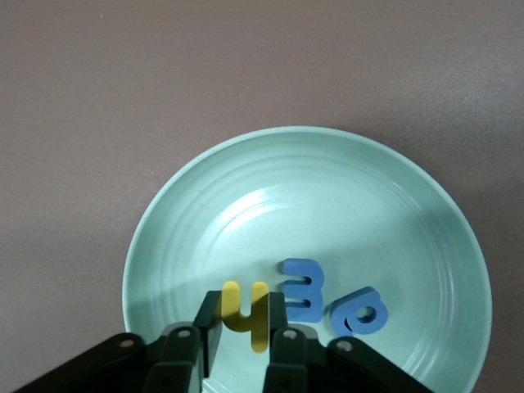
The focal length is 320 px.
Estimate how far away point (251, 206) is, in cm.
19.3
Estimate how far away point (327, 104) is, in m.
0.19
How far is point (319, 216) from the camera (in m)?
0.19
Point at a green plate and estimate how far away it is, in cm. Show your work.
Location: (326, 196)
Edges: (142, 218), (488, 278)
Size in pixels = sqrt((488 - 142)**2 + (278 - 218)**2) = 351 px
Actual size ~ 18.5 cm
Depth = focal length * actual size / size in pixels = 320 * 18.5 / 351 = 16.9 cm
